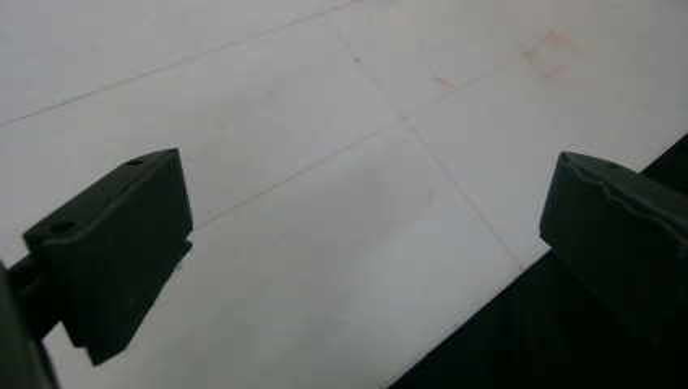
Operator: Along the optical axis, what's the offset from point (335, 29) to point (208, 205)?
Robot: About -5.7 cm.
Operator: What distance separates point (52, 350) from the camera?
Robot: About 13.7 cm.
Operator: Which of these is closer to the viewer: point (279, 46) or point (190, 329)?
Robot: Point (190, 329).
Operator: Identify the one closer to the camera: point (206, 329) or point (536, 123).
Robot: Point (206, 329).
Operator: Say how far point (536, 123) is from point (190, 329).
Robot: About 22.9 cm.
